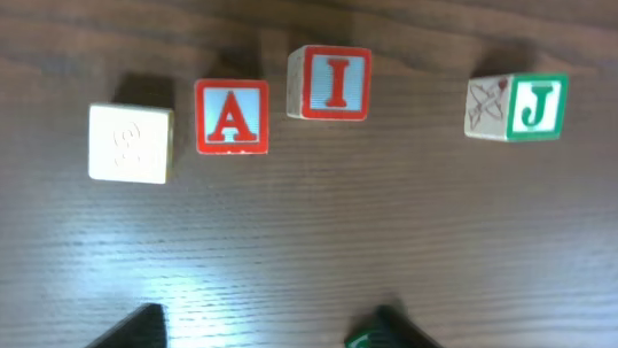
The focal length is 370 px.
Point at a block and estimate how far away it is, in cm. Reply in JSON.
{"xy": [328, 69], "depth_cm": 15.4}
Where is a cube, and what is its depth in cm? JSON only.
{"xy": [130, 129], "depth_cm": 14.7}
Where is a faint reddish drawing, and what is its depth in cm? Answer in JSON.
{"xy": [486, 94], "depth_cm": 18.3}
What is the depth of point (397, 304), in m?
0.221
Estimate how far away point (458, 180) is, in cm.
20.9
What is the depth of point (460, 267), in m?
0.222
